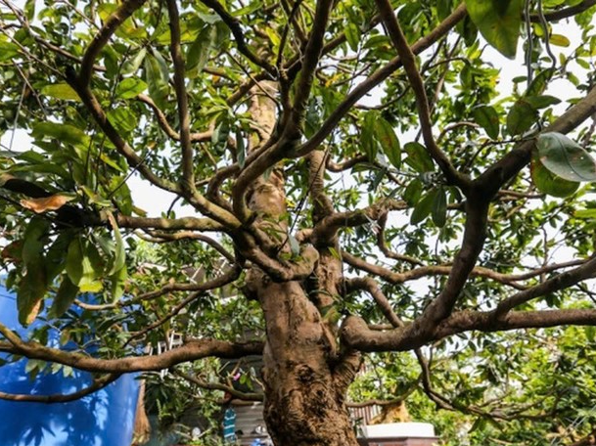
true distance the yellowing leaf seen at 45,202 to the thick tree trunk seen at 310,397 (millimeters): 1017
